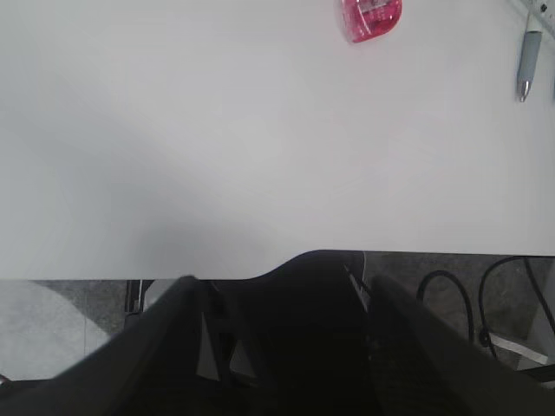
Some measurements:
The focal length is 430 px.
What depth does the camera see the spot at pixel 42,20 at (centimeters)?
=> approximately 25.0 centimeters
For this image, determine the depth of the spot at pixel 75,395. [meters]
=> approximately 0.066 meters
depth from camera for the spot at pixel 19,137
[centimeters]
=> approximately 25.5 centimeters
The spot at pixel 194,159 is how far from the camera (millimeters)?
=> approximately 289 millimeters
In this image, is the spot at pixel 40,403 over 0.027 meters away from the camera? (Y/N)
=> Y
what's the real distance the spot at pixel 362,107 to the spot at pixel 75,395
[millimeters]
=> approximately 288 millimeters
